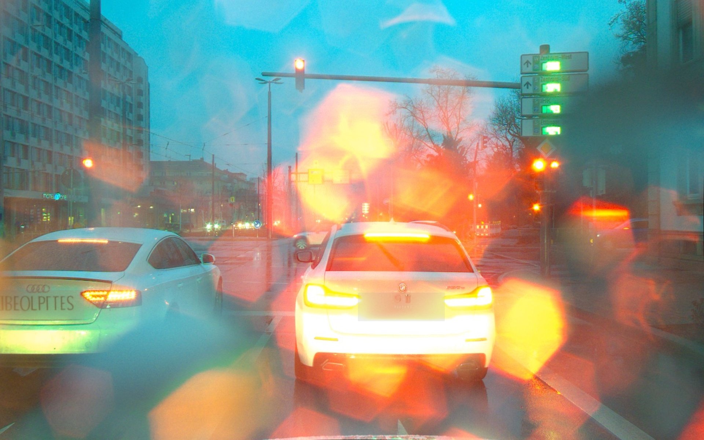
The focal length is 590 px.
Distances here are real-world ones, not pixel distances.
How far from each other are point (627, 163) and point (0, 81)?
7002cm

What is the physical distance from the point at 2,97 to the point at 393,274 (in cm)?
7458

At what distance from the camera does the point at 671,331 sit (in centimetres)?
785

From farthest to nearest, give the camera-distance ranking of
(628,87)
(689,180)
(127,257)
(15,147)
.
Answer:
(15,147) > (689,180) > (628,87) > (127,257)

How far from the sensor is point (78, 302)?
5017mm

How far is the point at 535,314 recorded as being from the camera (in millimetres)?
4781

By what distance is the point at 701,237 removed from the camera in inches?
632

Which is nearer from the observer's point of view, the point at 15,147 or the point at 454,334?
the point at 454,334

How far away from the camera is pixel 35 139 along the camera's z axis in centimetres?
7371

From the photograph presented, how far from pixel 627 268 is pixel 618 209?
152 cm

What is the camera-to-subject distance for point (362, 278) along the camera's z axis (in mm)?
4832

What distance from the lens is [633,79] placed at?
15.6 meters

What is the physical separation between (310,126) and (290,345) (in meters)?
64.9

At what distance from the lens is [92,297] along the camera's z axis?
504 cm

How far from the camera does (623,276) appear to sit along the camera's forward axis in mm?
15623

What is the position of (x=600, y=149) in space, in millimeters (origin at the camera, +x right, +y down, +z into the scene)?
(6602, -1729, 16088)

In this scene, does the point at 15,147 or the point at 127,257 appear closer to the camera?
the point at 127,257

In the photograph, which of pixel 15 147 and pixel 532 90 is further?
pixel 15 147

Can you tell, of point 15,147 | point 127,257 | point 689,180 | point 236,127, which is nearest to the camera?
point 127,257

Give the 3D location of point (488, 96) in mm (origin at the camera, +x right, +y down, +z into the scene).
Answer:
(3645, -3184, 16511)

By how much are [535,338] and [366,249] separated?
1520 mm

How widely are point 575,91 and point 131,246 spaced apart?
13862mm

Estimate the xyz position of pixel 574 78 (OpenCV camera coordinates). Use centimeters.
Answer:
(593, -359, 1617)
